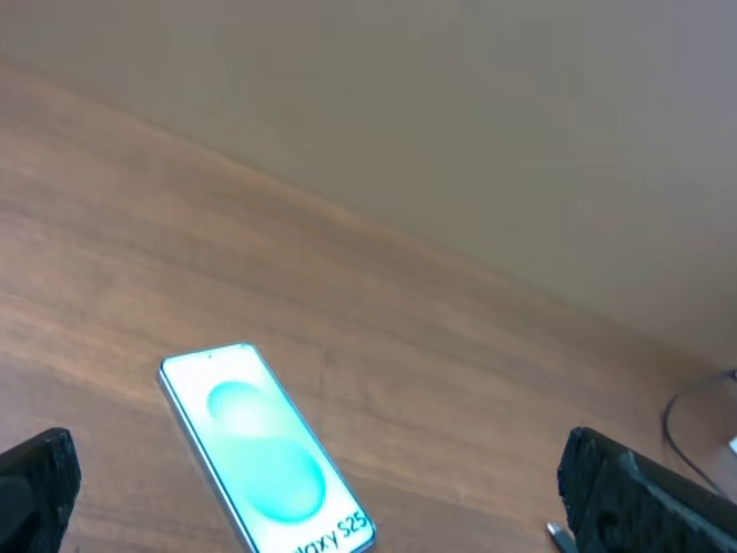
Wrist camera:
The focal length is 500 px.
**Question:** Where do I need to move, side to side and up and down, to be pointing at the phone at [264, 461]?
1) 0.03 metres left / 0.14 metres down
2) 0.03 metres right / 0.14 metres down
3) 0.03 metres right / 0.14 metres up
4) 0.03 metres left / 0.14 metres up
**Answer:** 1

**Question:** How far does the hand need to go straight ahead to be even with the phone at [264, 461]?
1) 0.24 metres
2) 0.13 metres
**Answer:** 2

